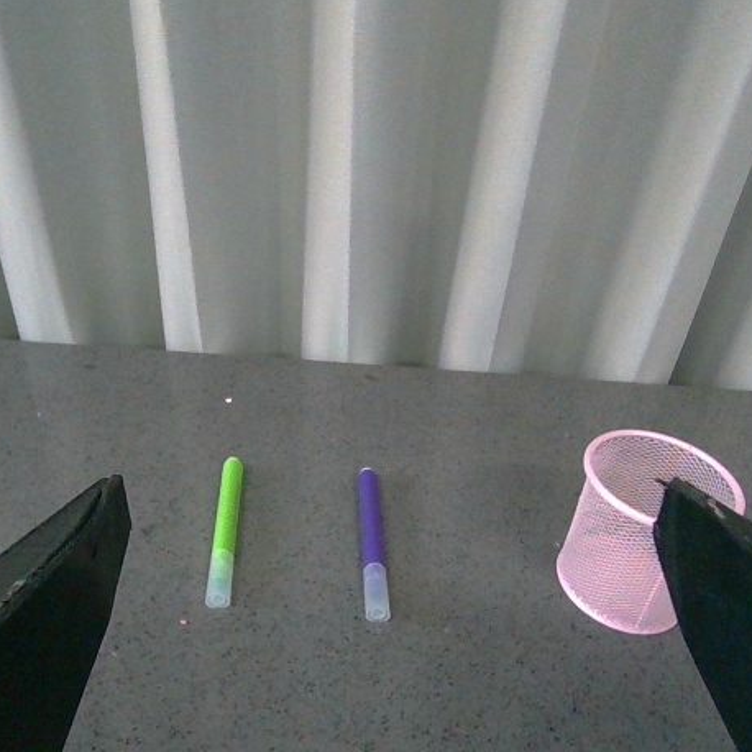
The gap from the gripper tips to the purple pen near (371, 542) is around 37cm.
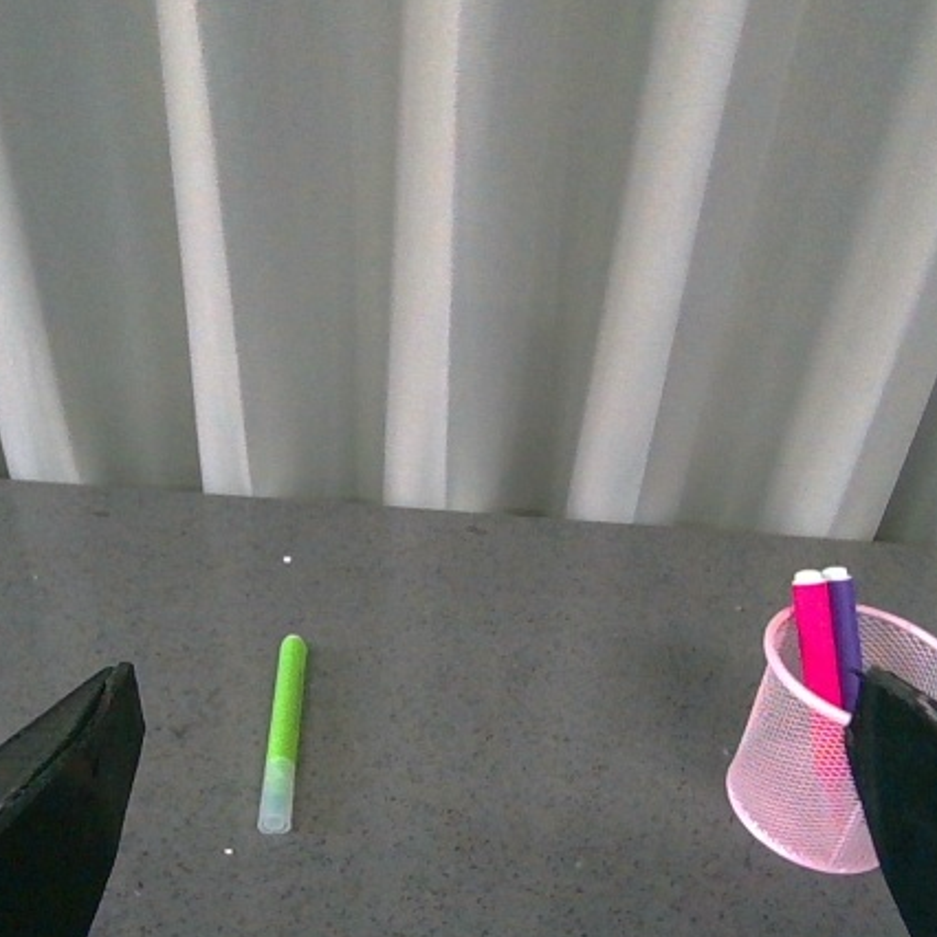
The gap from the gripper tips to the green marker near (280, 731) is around 38cm.
